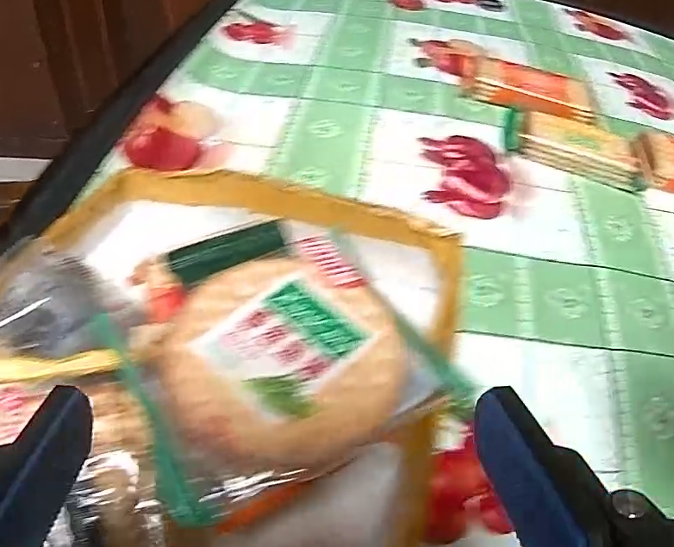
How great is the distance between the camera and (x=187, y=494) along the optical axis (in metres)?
0.13

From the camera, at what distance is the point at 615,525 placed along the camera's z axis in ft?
0.23

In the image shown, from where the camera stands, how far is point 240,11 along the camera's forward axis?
47.8 centimetres

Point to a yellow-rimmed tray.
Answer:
[438,276]

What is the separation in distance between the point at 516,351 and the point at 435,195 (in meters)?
0.11

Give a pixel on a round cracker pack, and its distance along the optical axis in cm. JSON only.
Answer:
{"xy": [287, 363], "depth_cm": 15.0}

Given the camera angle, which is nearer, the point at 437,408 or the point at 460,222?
the point at 437,408

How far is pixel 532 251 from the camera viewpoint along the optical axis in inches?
11.22

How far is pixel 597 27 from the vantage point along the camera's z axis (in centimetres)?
55.6

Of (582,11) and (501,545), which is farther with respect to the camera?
(582,11)

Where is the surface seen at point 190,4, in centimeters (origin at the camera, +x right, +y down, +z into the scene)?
(-37.6, -71.2, 123.7)

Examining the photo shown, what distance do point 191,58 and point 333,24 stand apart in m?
0.17

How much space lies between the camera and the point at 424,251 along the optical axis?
0.782 ft

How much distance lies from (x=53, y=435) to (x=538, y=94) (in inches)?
15.61

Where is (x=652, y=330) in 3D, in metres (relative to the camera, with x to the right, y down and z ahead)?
(0.172, 0.032, 0.252)

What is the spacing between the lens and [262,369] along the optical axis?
148mm

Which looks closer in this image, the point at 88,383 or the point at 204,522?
the point at 204,522

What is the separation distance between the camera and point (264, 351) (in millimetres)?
152
